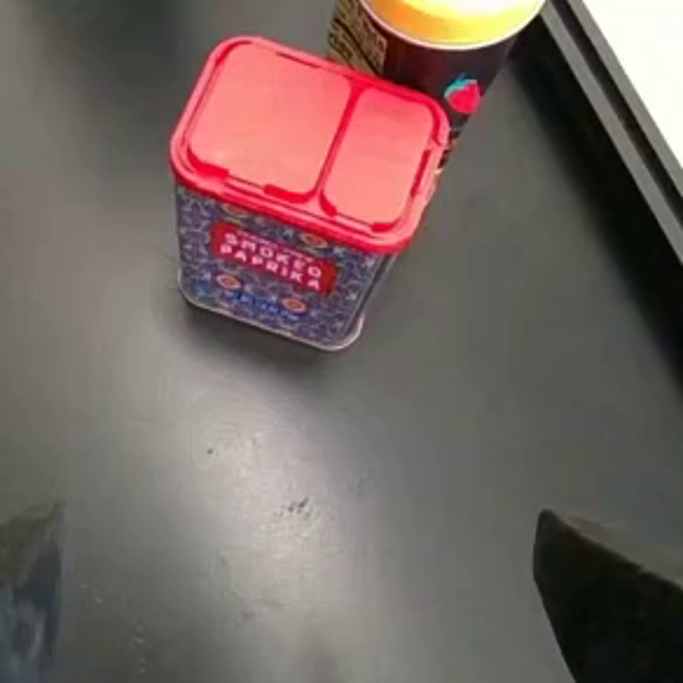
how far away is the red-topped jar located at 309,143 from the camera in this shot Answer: Depth: 0.192m.
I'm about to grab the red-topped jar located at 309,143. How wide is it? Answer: 0.064m or so.
